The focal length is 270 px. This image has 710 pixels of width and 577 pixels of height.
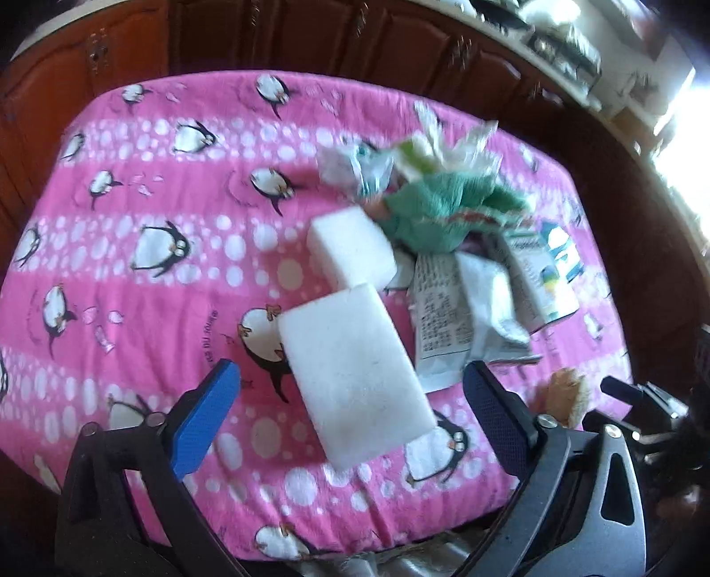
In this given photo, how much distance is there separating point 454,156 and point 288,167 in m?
0.164

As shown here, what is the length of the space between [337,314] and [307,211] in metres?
0.113

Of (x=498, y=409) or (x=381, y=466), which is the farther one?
(x=381, y=466)

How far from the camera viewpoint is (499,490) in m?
0.144

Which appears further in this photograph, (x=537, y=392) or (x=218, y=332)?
(x=537, y=392)

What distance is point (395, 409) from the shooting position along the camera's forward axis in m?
0.123

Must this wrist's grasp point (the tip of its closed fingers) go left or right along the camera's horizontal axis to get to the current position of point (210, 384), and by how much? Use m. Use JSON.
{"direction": "left", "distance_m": 0.053}

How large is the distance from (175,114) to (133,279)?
212 mm

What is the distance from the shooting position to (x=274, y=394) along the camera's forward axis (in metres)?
0.148

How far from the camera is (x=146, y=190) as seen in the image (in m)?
0.189

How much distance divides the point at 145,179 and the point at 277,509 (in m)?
0.292

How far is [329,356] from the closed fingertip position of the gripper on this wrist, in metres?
0.011

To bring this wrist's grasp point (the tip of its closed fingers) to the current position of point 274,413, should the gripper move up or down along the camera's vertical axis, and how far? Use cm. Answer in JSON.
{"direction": "down", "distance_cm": 3.7}

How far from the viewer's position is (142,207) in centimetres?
18.0

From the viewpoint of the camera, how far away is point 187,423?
0.223 ft

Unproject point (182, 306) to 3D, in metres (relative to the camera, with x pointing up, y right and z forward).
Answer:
(-0.010, -0.112, 0.156)

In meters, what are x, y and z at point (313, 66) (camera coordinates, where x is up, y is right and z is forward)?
(0.900, -0.152, 0.817)

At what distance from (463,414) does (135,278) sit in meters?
0.255

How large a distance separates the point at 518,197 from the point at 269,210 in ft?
0.675

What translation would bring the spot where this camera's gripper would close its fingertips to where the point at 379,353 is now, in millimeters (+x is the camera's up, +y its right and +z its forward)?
(3, 14, 3)

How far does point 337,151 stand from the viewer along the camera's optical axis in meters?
0.196

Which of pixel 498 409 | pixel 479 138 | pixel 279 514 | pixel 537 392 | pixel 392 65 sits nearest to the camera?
pixel 498 409

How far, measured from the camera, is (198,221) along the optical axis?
0.619ft

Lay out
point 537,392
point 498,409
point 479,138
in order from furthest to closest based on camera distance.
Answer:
point 479,138 → point 537,392 → point 498,409

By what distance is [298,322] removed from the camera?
0.139 metres

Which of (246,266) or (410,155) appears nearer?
(246,266)

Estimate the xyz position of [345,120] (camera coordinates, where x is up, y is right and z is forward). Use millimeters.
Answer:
(196, -7, 272)
